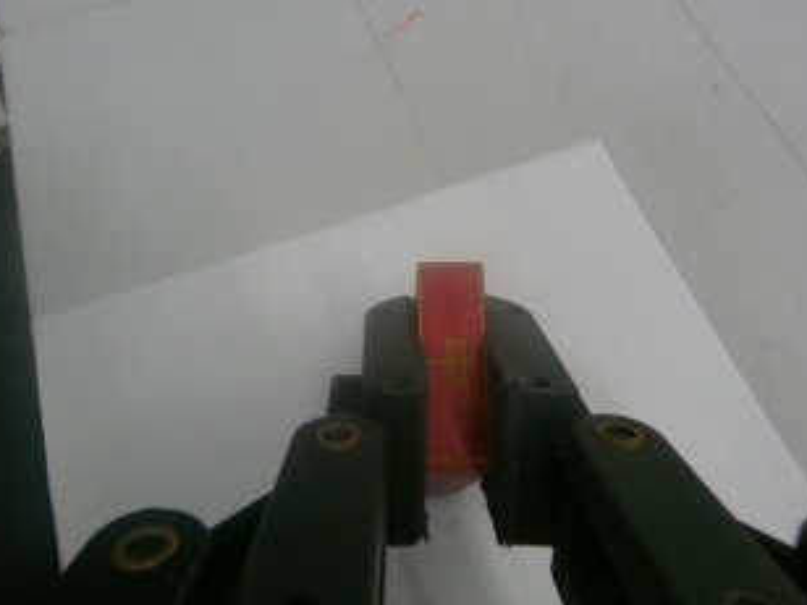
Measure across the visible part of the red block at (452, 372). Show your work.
Real size ≈ 3.7 cm
Endpoints: (448, 261), (458, 489)
Size in pixels = √((458 - 448)² + (489 - 261)²) = 228 px
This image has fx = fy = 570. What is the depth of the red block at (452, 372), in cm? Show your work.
Distance from the camera = focal length × real size / size in pixels = 570 × 3.7 / 228 = 9.2 cm
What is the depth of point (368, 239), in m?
0.142
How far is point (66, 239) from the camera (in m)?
0.144
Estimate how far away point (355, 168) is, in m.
0.151
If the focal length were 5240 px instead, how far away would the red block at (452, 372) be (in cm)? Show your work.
Distance from the camera = focal length × real size / size in pixels = 5240 × 3.7 / 228 = 85.0 cm
